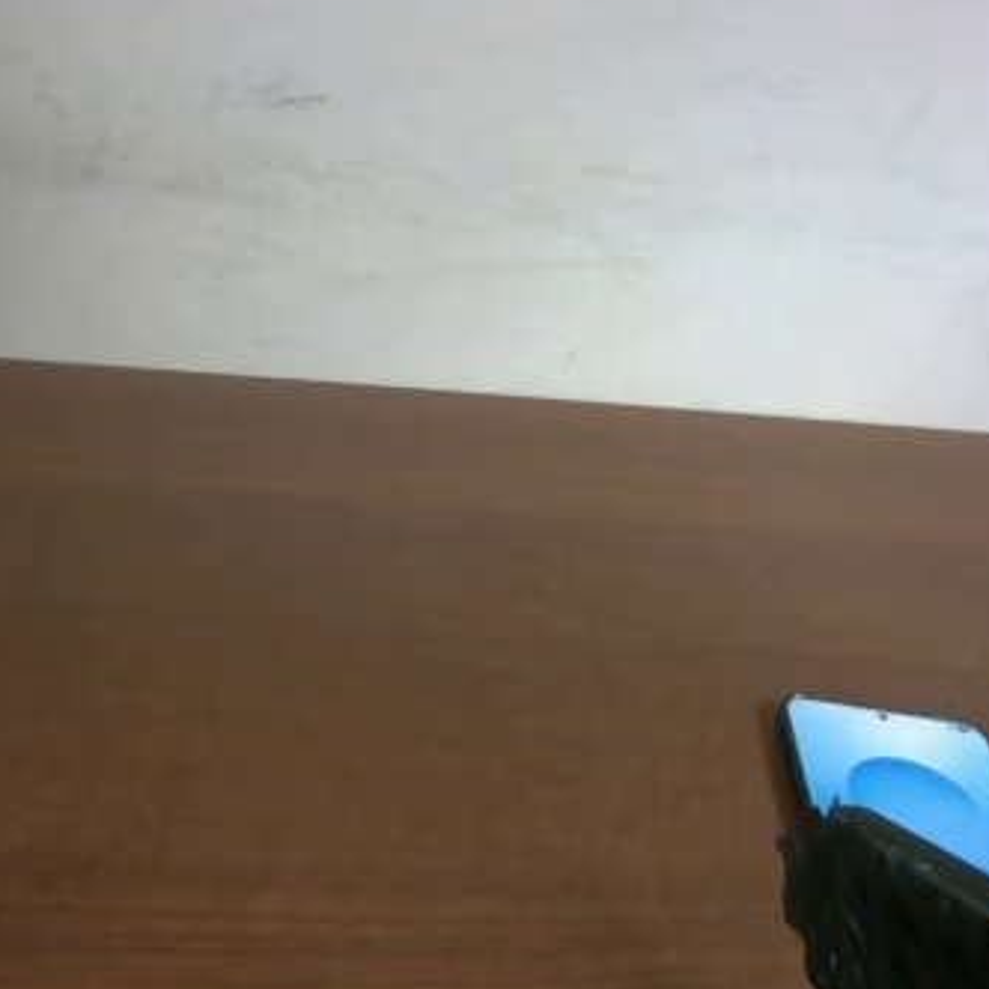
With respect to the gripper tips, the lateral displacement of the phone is 192 millimeters right.
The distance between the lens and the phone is 347 millimeters.
